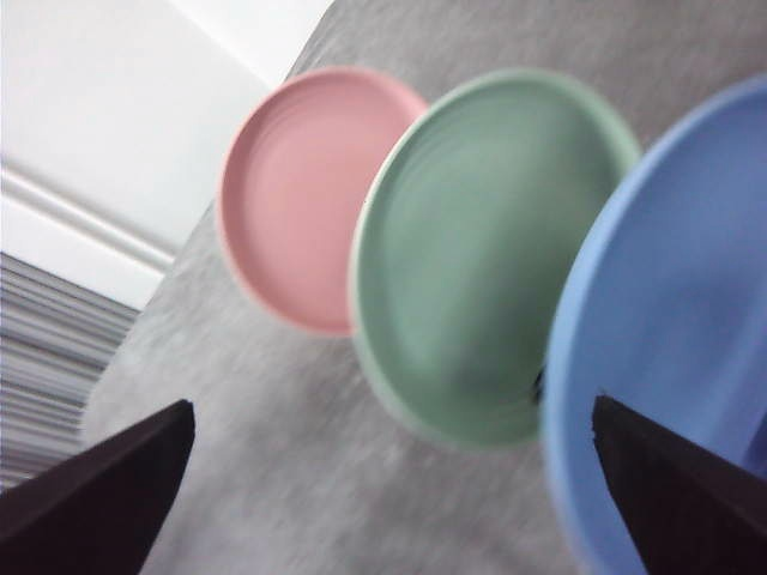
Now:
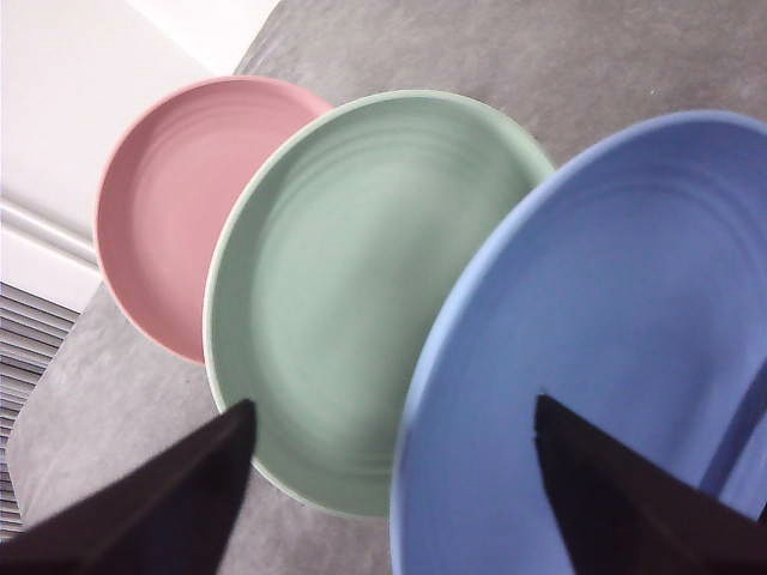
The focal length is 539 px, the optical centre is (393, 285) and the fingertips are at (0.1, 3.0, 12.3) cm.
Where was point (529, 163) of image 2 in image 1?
[613, 139]
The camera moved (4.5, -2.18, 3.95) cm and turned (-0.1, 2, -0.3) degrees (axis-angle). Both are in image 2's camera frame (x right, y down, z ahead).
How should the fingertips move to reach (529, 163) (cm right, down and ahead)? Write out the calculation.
Same point in image 1: (613, 139)
Lens distortion: small
Corrected for the turn = (613, 139) rotated by (0.1, -2, 0.3) degrees = (592, 141)
Disparity in x = 592 - 529 = 63 px
Pixels from centre = 592 - 393 = 199 px
Depth = (focal length * move right - pixels from centre * move ahead) / disparity = (539 * 4.5 - 199 * 3.95) / 63 = (2425.5 - 786.05) / 63 = 1639.45 / 63 = 26.0 cm
Right of the camera = (x - centre x) * depth / focal length = (529 - 393) * 26.0 / 539 = 6.6 cm
Down from the camera = (y - centre y) * depth / focal length = (163 - 285) * 26.0 / 539 = -5.9 cm
From the fingertips = (right, down, depth) - fingertips = (6.6, -5.9, 26.0) - (0.1, 3.0, 12.3) = (6.5, -8.9, 13.7) cm
Between the fingers? no
